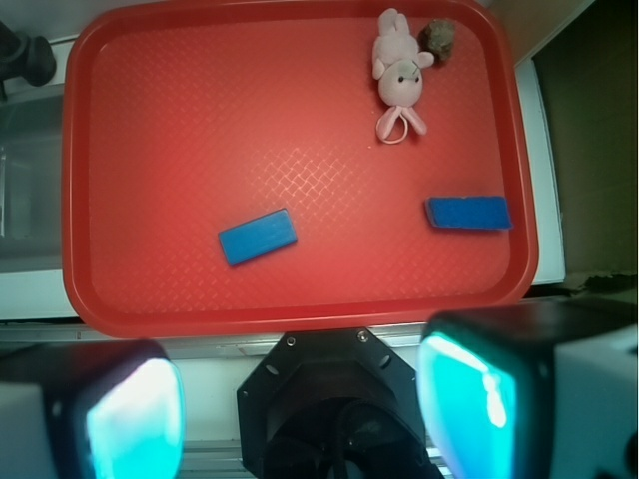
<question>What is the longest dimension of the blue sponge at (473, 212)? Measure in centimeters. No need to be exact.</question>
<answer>about 8 cm</answer>
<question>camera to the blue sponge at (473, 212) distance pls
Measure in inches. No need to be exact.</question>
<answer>about 12 in</answer>
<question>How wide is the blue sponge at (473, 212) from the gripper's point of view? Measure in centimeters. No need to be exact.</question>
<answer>about 3 cm</answer>
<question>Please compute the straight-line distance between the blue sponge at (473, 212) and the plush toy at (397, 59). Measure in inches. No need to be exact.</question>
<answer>about 6 in</answer>
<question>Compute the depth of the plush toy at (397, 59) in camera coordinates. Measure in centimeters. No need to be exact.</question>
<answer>about 30 cm</answer>
